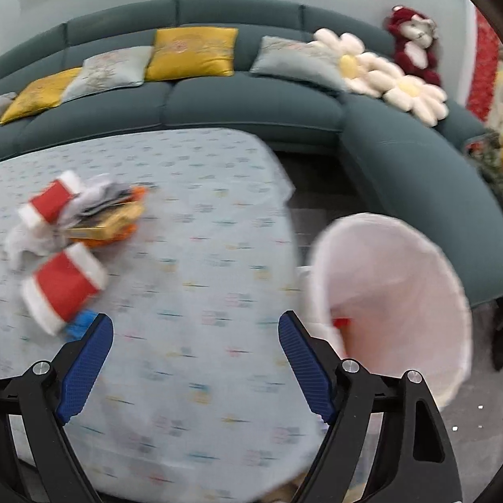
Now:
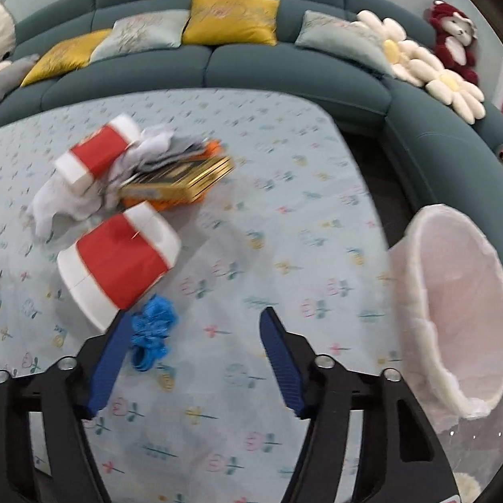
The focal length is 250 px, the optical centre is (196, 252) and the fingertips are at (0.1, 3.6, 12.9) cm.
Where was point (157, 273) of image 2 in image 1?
[86, 294]
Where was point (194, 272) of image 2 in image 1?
[120, 293]
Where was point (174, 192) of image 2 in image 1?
[96, 234]
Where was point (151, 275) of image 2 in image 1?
[82, 296]
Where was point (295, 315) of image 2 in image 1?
[197, 324]
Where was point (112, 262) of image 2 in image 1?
[57, 287]
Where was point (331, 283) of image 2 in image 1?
[232, 297]
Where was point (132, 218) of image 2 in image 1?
[69, 254]
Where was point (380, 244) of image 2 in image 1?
[289, 259]
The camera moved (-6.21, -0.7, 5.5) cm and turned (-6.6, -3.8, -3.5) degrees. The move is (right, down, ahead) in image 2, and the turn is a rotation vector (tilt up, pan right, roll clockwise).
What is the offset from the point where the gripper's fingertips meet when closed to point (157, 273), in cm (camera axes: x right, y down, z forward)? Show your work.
Same point in image 1: (86, 294)
Lens distortion: too large to triangulate
Depth ≈ 17.2 cm
Right of the camera = (x − centre x) × depth ÷ focal length = (157 − 196) × 17.2 ÷ 250 = -2.7 cm
Down from the camera = (y − centre y) × depth ÷ focal length = (273 − 252) × 17.2 ÷ 250 = 1.4 cm
From the fingertips = (right, down, depth) − fingertips = (-2.7, 1.4, 17.2) − (0.1, 3.6, 12.9) = (-2.8, -2.2, 4.3) cm
Between the fingers? no
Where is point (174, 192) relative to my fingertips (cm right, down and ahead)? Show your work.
Same point in image 1: (96, 234)
Lens distortion: too large to triangulate
Depth ≈ 17.1 cm
Right of the camera = (x − centre x) × depth ÷ focal length = (174 − 196) × 17.1 ÷ 250 = -1.5 cm
Down from the camera = (y − centre y) × depth ÷ focal length = (192 − 252) × 17.1 ÷ 250 = -4.1 cm
From the fingertips = (right, down, depth) − fingertips = (-1.5, -4.1, 17.1) − (0.1, 3.6, 12.9) = (-1.6, -7.7, 4.2) cm
Between the fingers? no
